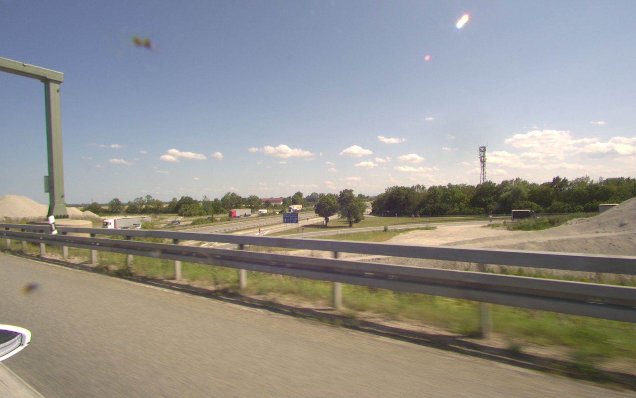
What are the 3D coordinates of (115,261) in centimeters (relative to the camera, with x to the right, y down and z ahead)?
(-567, 152, 908)

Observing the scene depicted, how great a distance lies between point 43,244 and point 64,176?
4.90 meters

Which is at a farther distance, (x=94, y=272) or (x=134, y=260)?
(x=134, y=260)

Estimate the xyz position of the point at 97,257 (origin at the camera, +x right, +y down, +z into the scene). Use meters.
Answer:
(-6.49, 1.47, 9.58)

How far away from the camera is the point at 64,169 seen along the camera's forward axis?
15072 mm

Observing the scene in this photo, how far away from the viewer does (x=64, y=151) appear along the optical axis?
15113 millimetres

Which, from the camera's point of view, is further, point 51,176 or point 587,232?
point 587,232

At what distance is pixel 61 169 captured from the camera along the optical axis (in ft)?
49.1

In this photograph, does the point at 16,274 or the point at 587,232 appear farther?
the point at 587,232

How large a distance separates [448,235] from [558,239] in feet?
160

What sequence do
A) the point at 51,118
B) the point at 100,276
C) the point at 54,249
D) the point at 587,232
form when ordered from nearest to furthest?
the point at 100,276
the point at 54,249
the point at 51,118
the point at 587,232

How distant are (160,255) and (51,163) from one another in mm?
12400

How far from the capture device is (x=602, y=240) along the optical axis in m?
28.7

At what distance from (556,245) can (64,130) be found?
36776 mm

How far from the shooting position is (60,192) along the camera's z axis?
14.4 metres

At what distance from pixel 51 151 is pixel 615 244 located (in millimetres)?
40324

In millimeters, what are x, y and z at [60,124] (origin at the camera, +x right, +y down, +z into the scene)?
(-11358, -3395, 14313)

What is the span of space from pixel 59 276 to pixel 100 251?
2.58 meters

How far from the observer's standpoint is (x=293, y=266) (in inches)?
1369

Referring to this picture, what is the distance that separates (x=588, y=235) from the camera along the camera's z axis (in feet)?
108

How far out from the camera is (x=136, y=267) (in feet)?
26.8

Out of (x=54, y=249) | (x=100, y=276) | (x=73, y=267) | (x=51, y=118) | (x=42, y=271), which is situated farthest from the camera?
(x=51, y=118)

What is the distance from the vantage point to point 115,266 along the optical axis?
8542mm
